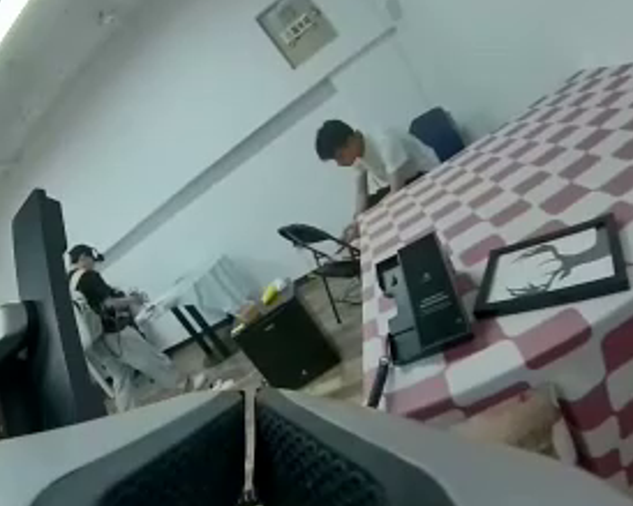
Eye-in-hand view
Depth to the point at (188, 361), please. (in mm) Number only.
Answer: 3305
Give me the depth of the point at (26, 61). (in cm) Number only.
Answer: 215.1
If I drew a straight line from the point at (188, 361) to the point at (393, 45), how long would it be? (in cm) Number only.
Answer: 341.5
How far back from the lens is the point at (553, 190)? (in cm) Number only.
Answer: 61.9
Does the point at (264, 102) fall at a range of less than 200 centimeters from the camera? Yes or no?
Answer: no
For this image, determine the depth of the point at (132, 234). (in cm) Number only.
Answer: 331.9
